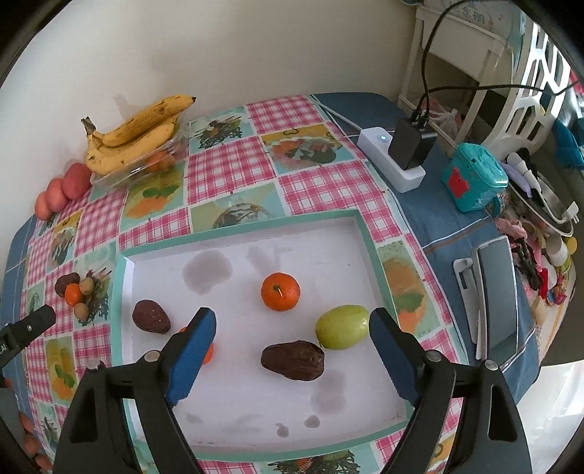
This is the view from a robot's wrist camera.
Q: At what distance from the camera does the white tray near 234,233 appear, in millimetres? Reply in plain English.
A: I'd estimate 238mm.
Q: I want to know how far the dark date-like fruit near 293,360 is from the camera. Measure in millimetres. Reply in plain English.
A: I'd say 171mm.
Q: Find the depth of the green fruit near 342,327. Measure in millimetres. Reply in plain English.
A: Approximately 177mm.
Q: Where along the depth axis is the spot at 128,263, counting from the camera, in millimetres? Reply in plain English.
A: Approximately 234mm.
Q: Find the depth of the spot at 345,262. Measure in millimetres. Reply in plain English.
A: It's roughly 239mm from the lens.
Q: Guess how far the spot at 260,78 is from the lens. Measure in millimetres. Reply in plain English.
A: 351mm.
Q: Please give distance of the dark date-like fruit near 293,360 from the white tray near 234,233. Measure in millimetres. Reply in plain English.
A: 144mm
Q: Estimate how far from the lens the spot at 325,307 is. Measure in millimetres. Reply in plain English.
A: Looks like 220mm.
